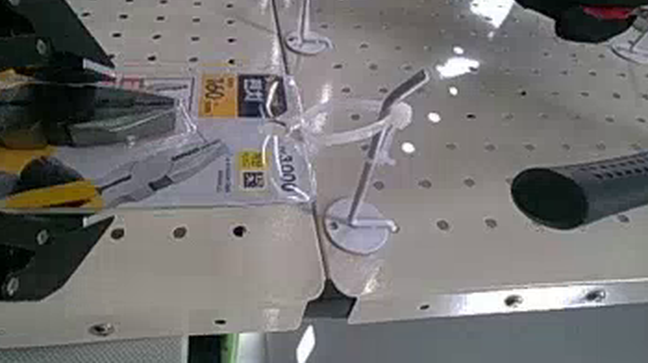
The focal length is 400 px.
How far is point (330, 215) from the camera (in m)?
0.210
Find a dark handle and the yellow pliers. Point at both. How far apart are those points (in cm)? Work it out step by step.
Dark handle: at (600, 186), depth ≈ 11.5 cm
Yellow pliers: at (52, 121), depth ≈ 11.8 cm
Offset in the image plane ≈ 16.2 cm
Depth offset = 11.8 - 11.5 = 0.3 cm
Straight-line distance = √(offset in the image plane² + depth offset²) = √(16.2² + 0.3²) = 16.2 cm
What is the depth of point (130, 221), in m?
0.195
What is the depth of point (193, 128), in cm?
13.7
